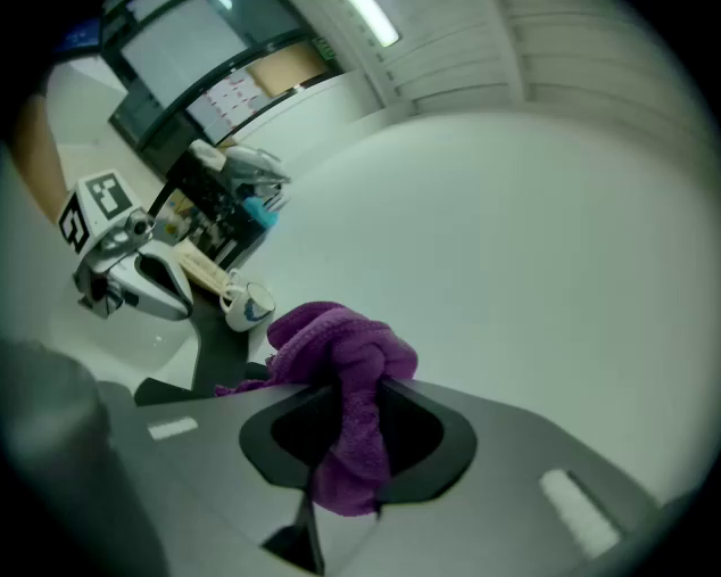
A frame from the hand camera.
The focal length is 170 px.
[request] Can you estimate how far the cloth at (338, 349) is from the spot at (429, 263)? Tell me briefly.
[reply] Around 19.1cm, point to point.
[request] Given the spot at (279, 170) and the cloth at (338, 349), return the one farther from the camera. Tell me briefly.
[reply] Farther: the spot at (279, 170)
[request] How far does the camera sit from the spot at (321, 135)? Tell me briefly.
[reply] About 146.3cm.
[request] Estimate how far the spot at (216, 291) lies from the spot at (342, 196) in the physical scene. Tell me briefly.
[reply] Looks like 49.2cm.
[request] Need to know if the spot at (216, 291) is further from the camera than the spot at (256, 165).
[reply] No.
[request] How far does the spot at (279, 170) sit from the spot at (251, 305)? Answer in a sentence.
[reply] I'd say 102.6cm.
[request] Depth-wise, which is further back, the spot at (429, 263) or the spot at (251, 305)? Answer in a sentence.
[reply] That would be the spot at (251, 305).
[request] The spot at (342, 196) is how far from the camera? Tell me briefly.
[reply] 56.8cm or so.
